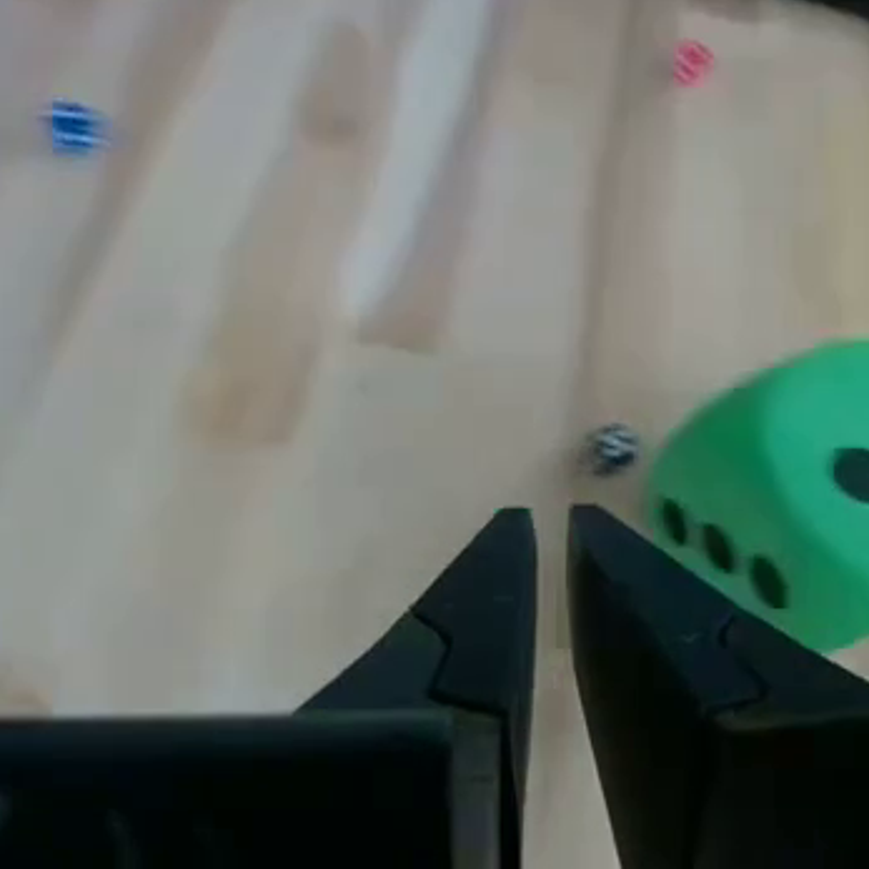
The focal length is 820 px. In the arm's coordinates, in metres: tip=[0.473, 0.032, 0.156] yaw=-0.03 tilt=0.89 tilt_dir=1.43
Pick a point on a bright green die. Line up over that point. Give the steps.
Bright green die: at (835, 507)
Where the gripper would land: (450, 736)
Offset right in the picture ≈ 0.094 m
Offset up in the picture ≈ 0.048 m
Picture right, in the arm's axes = (cos(yaw), sin(yaw)) = (cos(-0.03), sin(-0.03)) = (1.000, -0.030)
Picture up, in the arm's axes = (-sin(yaw), cos(yaw)) = (0.030, 1.000)
Move = offset right × picture right + offset up × picture up = 0.094 × (1.000, -0.030) + 0.048 × (0.030, 1.000) = (0.095, 0.045) m
Target = tip + move = (0.473, 0.032) + (0.095, 0.045) = (0.568, 0.077) m
Distance to move = √(0.095² + 0.045²) = 0.105 m
Already lined up (within 0.02 m)? 0.105 ≥ 0.02, so no
